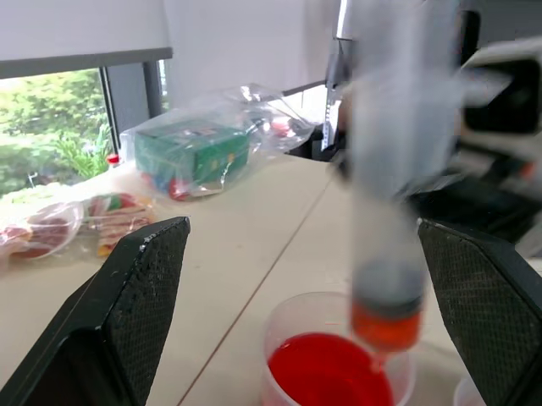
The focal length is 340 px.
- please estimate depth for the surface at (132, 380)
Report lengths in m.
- 0.064 meters
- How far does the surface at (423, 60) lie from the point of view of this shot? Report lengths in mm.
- 116 millimeters
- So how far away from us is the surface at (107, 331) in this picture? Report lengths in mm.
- 57 millimeters
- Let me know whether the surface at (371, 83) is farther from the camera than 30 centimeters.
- No
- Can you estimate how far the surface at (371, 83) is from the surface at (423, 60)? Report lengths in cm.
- 1.9 centimeters
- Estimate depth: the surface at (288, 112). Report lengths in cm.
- 70.6 centimeters
